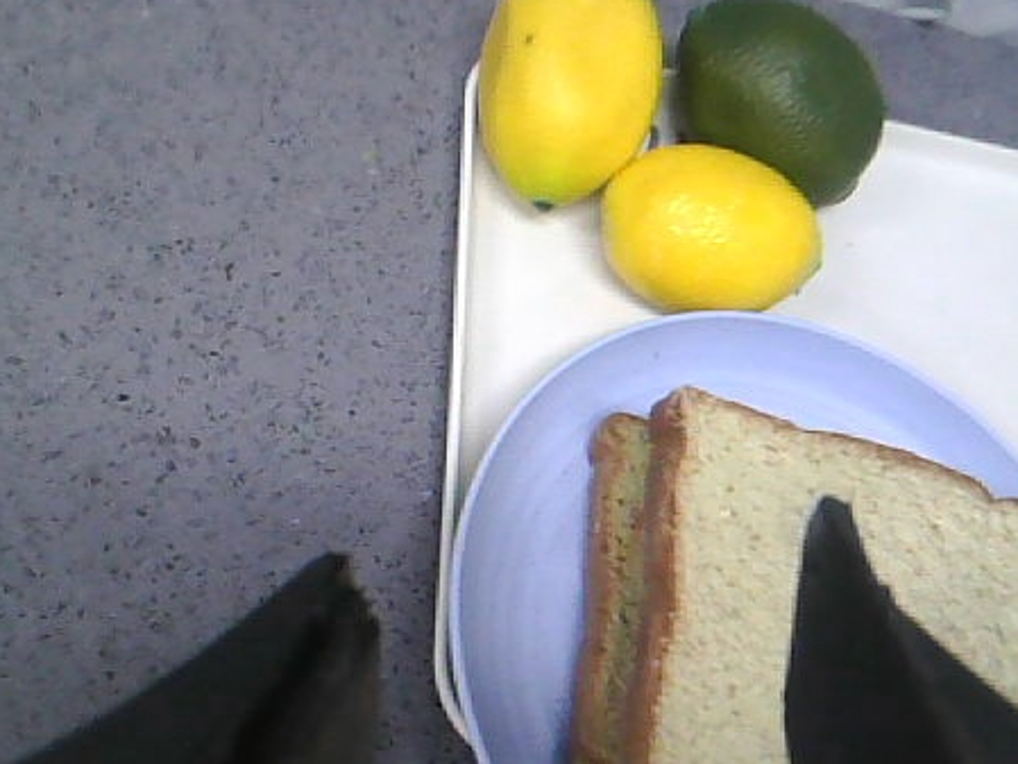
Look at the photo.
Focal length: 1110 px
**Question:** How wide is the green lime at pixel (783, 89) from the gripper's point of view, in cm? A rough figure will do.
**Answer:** about 8cm

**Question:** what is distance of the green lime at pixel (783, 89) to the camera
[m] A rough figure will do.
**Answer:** about 0.37m

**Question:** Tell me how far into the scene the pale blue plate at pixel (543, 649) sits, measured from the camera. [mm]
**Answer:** about 325mm

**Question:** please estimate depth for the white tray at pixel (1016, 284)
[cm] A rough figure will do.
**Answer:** about 48cm

